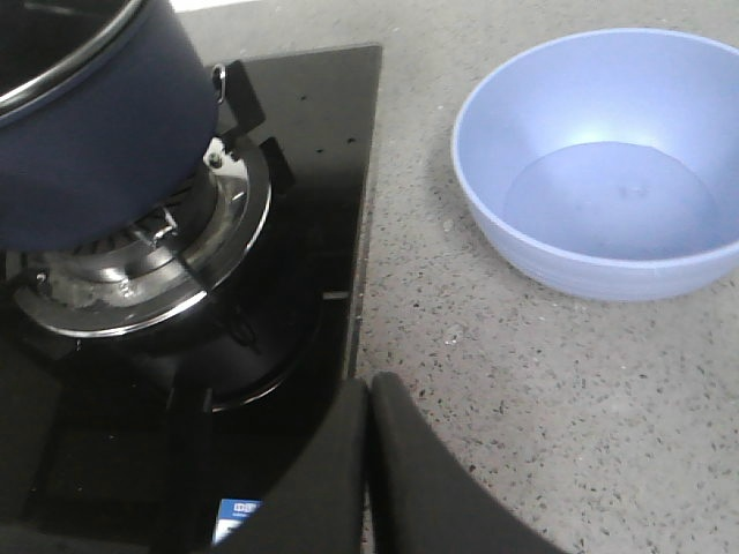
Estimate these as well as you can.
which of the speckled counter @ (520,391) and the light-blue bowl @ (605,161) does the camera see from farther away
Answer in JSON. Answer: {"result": "light-blue bowl"}
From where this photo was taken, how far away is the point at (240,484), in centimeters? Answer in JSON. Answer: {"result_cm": 26.3}
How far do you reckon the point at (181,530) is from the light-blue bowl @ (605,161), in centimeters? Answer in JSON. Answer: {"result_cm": 28.9}
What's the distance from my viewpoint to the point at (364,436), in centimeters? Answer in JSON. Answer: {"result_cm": 8.9}
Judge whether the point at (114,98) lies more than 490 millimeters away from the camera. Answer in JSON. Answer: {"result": false}
